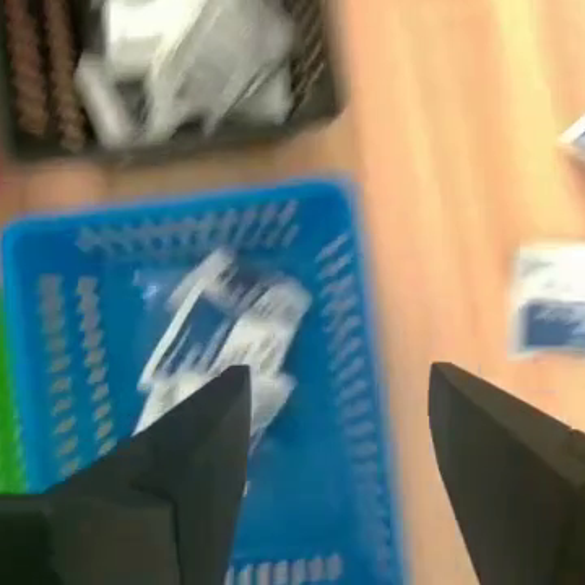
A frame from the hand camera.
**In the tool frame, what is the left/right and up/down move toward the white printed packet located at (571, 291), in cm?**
10.5 to the right, 2.1 down

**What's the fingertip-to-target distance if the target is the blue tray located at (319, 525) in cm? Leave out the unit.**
13.2

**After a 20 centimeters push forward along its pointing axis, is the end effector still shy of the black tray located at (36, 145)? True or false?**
False

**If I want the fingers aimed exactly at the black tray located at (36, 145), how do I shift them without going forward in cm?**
10.0 to the left, 4.0 up

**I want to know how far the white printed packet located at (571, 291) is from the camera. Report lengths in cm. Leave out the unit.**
22.1

